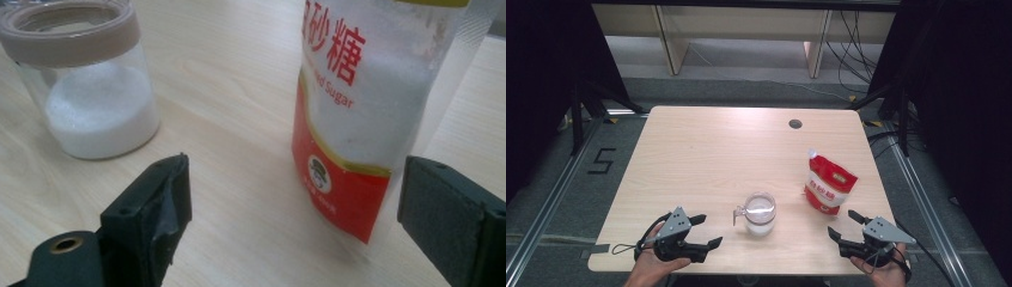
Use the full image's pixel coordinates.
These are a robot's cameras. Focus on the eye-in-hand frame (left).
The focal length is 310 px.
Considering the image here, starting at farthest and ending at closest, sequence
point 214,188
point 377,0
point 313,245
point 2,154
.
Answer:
point 2,154 → point 214,188 → point 313,245 → point 377,0

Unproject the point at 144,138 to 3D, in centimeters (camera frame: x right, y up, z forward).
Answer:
(-8.4, 0.4, 24.5)

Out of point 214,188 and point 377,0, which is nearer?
point 377,0

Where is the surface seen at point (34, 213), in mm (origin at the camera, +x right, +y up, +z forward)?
(-139, -45, 202)

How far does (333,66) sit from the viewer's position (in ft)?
0.448

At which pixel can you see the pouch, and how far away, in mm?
(384,101), 119 mm

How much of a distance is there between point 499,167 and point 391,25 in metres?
0.191

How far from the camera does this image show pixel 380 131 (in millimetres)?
126

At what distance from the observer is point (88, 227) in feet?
0.629

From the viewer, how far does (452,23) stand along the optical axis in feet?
0.302

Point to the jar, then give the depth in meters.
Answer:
[85,73], 0.195 meters

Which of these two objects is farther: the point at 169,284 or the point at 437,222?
the point at 169,284

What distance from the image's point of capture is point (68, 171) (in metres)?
0.231

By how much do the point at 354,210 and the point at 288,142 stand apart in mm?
100

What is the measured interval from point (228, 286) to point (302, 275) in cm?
4.0

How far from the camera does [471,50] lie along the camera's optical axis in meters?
0.095

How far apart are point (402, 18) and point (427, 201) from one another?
0.198 feet

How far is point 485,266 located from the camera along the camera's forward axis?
0.063 metres

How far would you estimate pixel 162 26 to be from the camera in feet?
1.455
